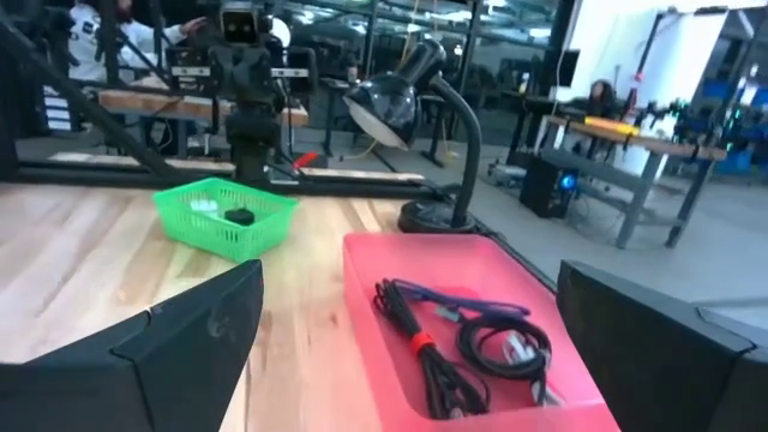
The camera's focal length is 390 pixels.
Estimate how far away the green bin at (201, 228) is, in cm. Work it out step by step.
Actual size ~ 17.2 cm
Edge pixels: (154, 200), (285, 236)
Size in the image = sqrt((285 - 154)**2 + (236 - 200)**2) = 136 px
Distance = focal length * actual size / size in the image = 390 * 17.2 / 136 = 49.3 cm
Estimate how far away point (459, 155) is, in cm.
477.5
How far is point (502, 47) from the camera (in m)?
4.736
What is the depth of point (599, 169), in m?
3.383
